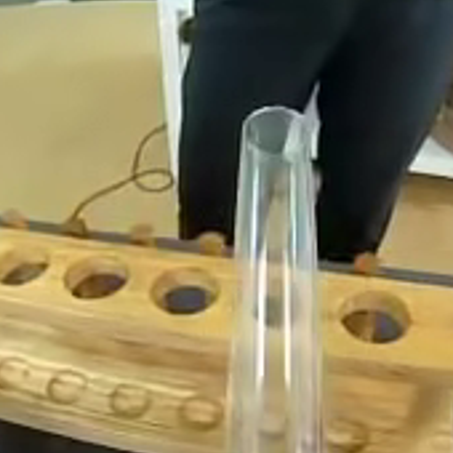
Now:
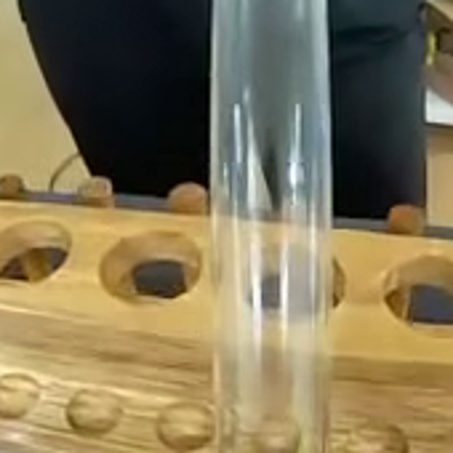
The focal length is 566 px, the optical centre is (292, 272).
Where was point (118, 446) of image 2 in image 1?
[150, 426]
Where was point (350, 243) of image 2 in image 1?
[320, 279]
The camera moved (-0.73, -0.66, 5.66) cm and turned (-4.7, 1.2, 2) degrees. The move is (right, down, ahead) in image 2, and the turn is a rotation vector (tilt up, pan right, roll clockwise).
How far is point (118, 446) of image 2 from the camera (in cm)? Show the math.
In image 1: (150, 426)
Lens distortion: too large to triangulate
Estimated depth ~ 15.8 cm
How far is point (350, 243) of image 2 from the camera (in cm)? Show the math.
In image 1: (320, 279)
Lens distortion: small
With the camera's turn undone = (320, 279) rotated by (4.7, -1.2, -2) degrees = (308, 232)
Shift in x = 308 - 350 = -42 px
Pixels from centre = 308 - 292 = 16 px
Depth = (focal length * move right - pixels from centre * move ahead) / shift = (566 * (-0.73) - 16 * 5.66) / (-42) = (-413.18 - 90.56) / (-42) = -503.74 / (-42) = 12.0 cm
